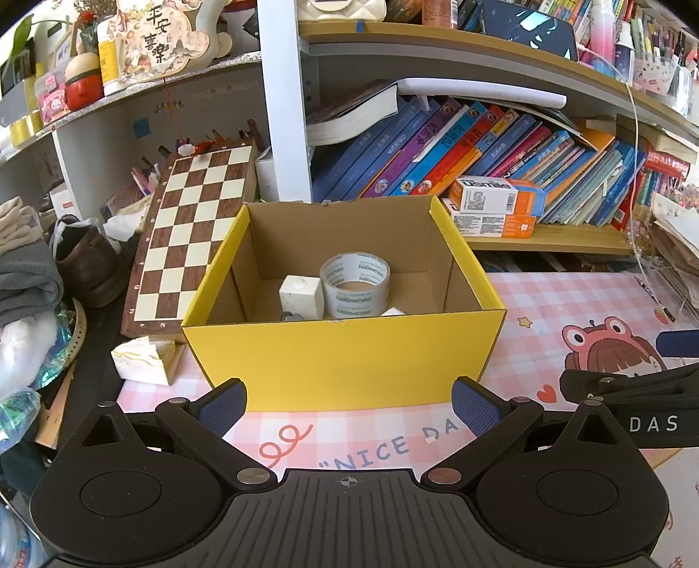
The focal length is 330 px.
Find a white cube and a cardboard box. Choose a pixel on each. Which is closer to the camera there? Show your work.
White cube: pixel (299, 292), depth ~ 34.3 cm
Cardboard box: pixel (409, 359), depth ~ 24.5 cm
Depths: 24.5 < 34.3
Closer to the camera: cardboard box
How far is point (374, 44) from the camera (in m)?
0.353
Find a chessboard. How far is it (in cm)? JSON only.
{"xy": [200, 194], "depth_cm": 38.3}
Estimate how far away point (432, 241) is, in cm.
39.9
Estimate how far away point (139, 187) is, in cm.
50.4
